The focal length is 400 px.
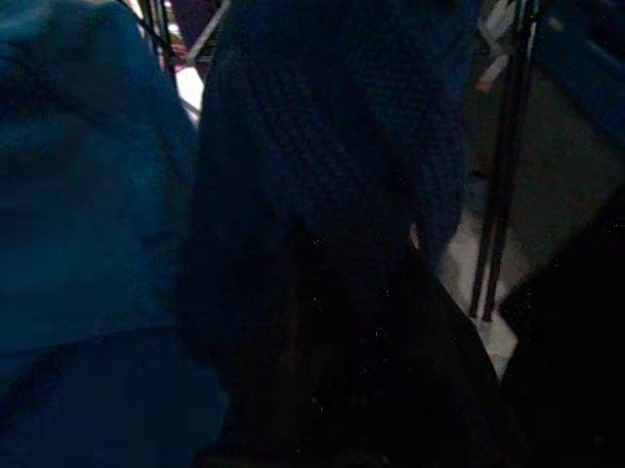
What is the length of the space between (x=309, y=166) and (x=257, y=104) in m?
0.013

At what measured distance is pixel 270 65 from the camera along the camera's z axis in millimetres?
64

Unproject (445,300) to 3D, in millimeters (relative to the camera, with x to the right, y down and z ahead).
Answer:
(22, 11, 64)

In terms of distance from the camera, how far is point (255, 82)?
6.4 cm

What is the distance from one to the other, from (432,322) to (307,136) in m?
0.035

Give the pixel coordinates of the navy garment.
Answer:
(332,195)

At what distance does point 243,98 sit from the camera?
64 mm

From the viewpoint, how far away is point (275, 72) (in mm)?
64

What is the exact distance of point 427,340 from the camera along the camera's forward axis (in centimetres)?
6.0

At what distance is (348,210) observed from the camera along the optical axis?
6.1cm

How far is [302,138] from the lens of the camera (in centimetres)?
6.3

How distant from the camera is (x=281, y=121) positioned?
0.205 ft

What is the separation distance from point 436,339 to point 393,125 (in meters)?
0.033

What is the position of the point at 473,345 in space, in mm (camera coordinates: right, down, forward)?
(26, 18, 63)

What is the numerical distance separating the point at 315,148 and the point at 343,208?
11 millimetres
